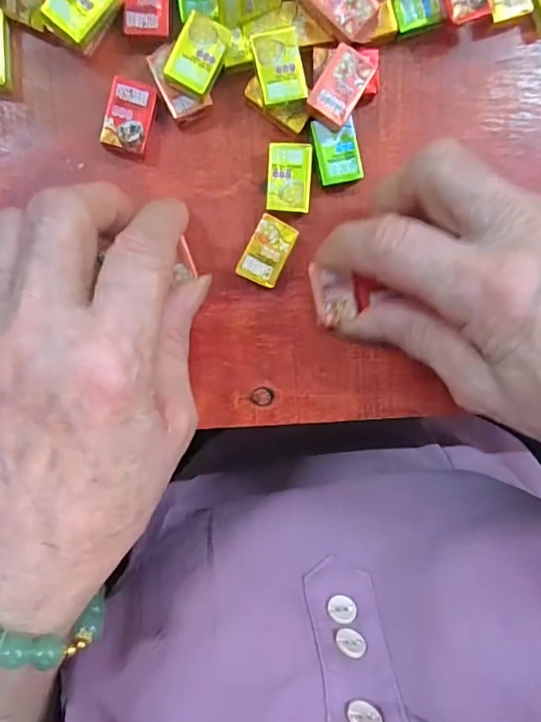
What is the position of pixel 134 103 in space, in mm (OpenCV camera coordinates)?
(-51, -96, 193)

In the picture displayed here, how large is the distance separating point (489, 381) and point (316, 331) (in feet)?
0.240

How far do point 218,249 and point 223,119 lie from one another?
0.162ft

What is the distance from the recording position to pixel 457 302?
0.507 ft

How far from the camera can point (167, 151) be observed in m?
0.201

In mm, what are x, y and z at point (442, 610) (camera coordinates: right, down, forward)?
(68, 98, 202)

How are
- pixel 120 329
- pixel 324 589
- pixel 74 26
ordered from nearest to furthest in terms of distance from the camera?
pixel 120 329, pixel 74 26, pixel 324 589

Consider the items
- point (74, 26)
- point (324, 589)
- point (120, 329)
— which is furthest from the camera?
point (324, 589)

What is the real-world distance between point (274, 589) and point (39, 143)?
0.205 meters

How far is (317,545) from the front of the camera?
244mm

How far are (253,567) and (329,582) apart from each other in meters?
0.035

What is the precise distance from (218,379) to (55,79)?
131 mm

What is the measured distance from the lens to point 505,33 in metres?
0.204

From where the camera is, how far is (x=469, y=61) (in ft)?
0.674

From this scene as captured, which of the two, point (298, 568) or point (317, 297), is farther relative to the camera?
point (298, 568)

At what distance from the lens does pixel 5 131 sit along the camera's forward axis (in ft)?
0.645

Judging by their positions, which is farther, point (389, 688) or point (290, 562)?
point (290, 562)

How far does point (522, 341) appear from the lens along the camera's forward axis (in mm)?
148

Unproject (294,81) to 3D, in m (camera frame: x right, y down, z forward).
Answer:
(0.009, -0.102, 0.188)

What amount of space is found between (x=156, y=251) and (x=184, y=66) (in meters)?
0.074

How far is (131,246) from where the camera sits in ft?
0.531

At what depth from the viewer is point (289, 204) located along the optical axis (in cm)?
20.1
